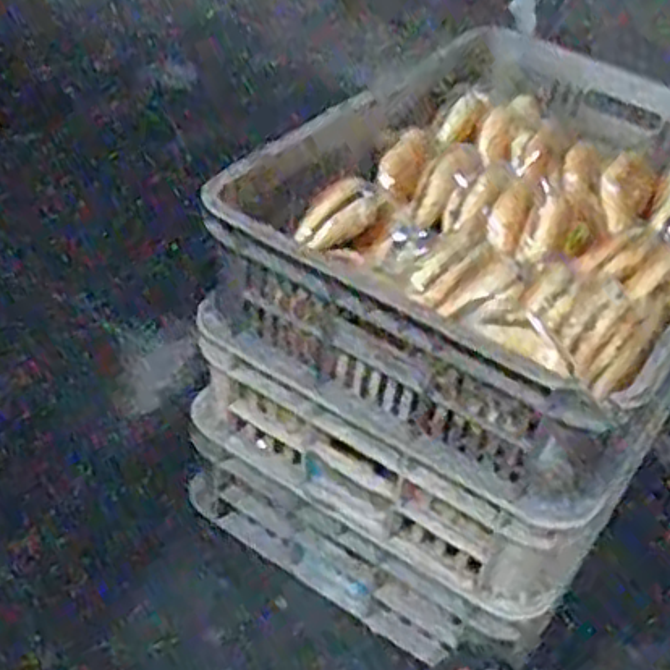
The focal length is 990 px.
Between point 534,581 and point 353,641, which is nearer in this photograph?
point 534,581

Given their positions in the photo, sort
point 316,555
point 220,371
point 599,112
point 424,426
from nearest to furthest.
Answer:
point 424,426 < point 220,371 < point 316,555 < point 599,112

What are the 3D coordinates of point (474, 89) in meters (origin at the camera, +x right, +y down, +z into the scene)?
(0.184, -0.322, 1.283)

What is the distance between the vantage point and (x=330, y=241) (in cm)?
98.1

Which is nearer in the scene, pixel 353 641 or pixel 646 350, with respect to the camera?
pixel 646 350

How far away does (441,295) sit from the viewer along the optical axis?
0.96 m

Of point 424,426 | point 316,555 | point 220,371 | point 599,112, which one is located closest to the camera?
point 424,426

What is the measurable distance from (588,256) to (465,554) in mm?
336

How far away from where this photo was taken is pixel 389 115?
118.4cm

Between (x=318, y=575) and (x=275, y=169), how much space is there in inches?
17.28

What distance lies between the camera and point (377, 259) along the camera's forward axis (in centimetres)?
99.9

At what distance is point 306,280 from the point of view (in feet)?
2.95

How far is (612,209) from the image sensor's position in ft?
3.71

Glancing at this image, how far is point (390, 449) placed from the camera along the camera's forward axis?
0.92 metres

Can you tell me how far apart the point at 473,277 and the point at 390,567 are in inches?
11.99

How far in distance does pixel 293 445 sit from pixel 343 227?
0.23m

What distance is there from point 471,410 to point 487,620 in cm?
22.6

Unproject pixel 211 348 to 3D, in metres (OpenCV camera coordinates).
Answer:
(-0.121, 0.013, 0.965)

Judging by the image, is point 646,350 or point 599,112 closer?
point 646,350

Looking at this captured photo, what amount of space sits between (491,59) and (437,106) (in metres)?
0.14

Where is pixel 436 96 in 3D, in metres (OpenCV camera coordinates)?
(0.129, -0.304, 1.246)

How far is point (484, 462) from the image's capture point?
86.6 cm

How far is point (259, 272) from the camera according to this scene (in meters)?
0.91
